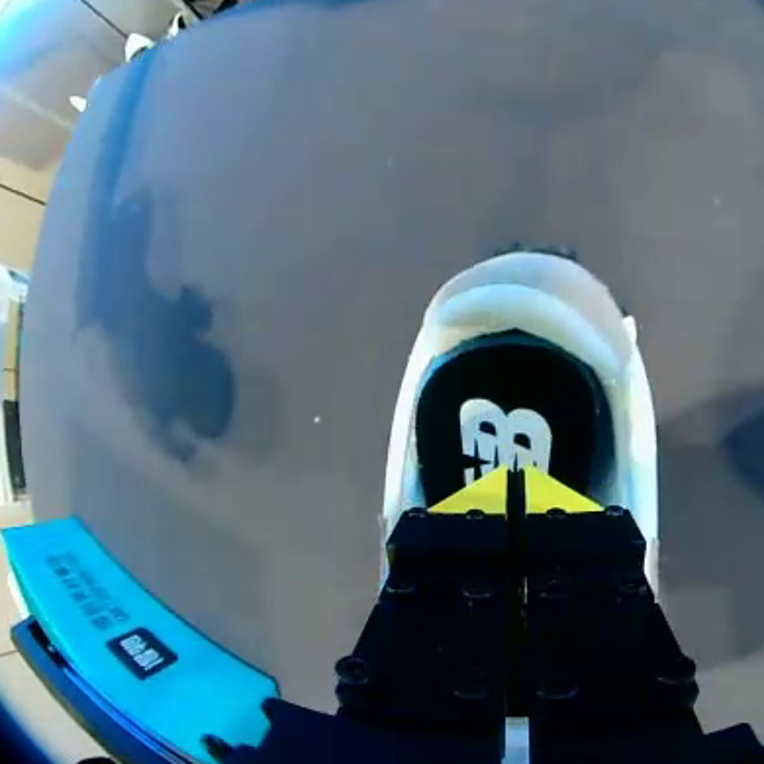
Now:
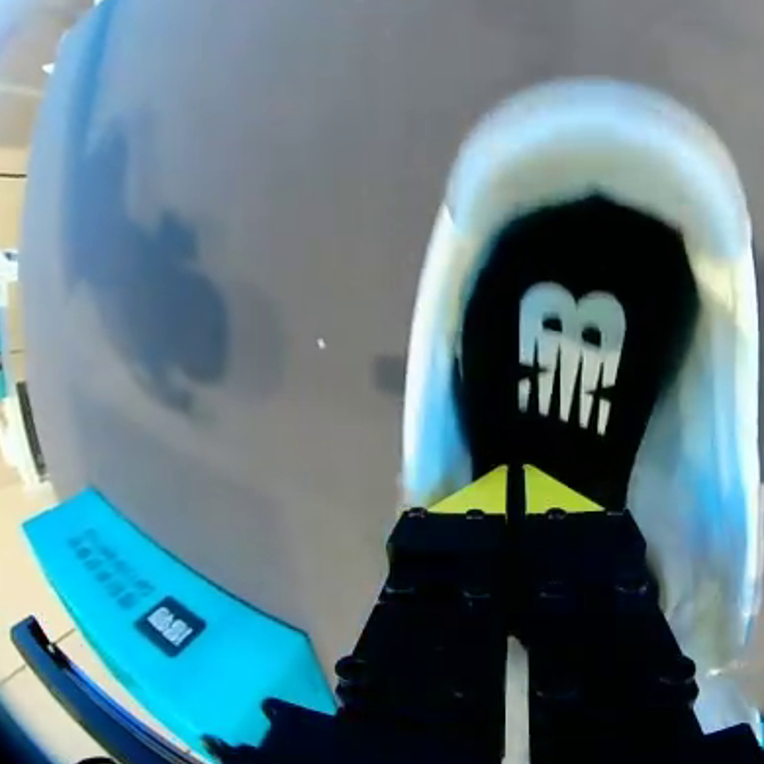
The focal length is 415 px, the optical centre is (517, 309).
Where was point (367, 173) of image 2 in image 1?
[367, 282]
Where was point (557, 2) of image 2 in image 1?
[535, 141]
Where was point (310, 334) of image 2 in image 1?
[307, 410]
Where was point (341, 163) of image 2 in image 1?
[346, 270]
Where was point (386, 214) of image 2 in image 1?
[381, 320]
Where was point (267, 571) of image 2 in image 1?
[244, 617]
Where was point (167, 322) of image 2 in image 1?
[177, 380]
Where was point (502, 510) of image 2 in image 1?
on the gripper
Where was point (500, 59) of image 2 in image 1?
[484, 193]
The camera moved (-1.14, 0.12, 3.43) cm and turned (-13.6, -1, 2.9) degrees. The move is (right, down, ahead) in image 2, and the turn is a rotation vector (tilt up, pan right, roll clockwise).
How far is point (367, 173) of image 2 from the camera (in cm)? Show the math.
In image 1: (367, 282)
Lens distortion: too large to triangulate
Estimated depth ≈ 17.8 cm
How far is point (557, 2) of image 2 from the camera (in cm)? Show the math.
In image 1: (535, 141)
Lens distortion: too large to triangulate
Estimated depth ≈ 15.8 cm
